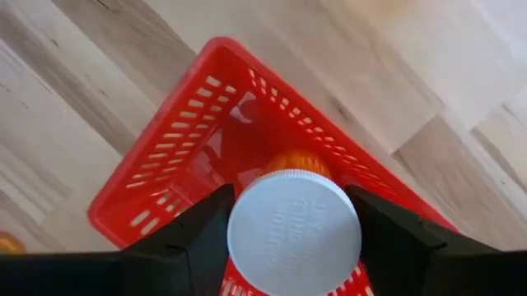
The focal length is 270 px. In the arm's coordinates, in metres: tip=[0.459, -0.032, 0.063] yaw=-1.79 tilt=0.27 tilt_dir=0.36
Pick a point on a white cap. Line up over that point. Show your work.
White cap: pixel (240, 233)
Spot straight below the gripper: (294, 193)
Offset right in the image ≈ -0.015 m
Offset up in the image ≈ -0.005 m
Image right, in the arm's axes = (cos(yaw), sin(yaw)) = (cos(-1.79), sin(-1.79)) = (-0.217, -0.976)
Image up, in the arm's axes = (-sin(yaw), cos(yaw)) = (0.976, -0.217)
Move = offset right × image right + offset up × image up = -0.015 × (-0.217, -0.976) + (-0.005) × (0.976, -0.217) = (-0.002, 0.016) m
New position = tip + move = (0.459, -0.032) + (-0.002, 0.016) = (0.457, -0.016) m
Distance to move = √((-0.002)² + 0.016²) = 0.016 m
Lined up before the move (within 0.02 m)? 0.016 < 0.02, so yes
